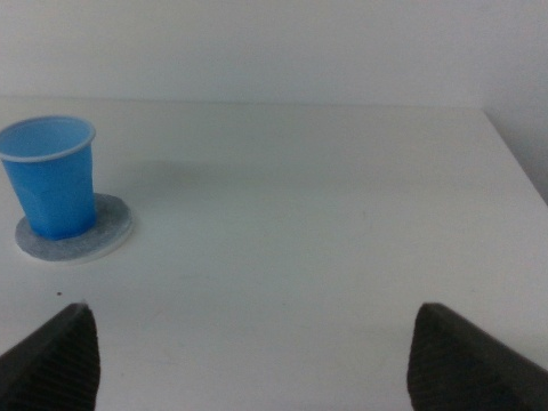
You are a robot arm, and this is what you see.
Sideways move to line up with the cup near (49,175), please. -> Left: 12.6cm.
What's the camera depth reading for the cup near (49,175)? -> Around 34.9cm.
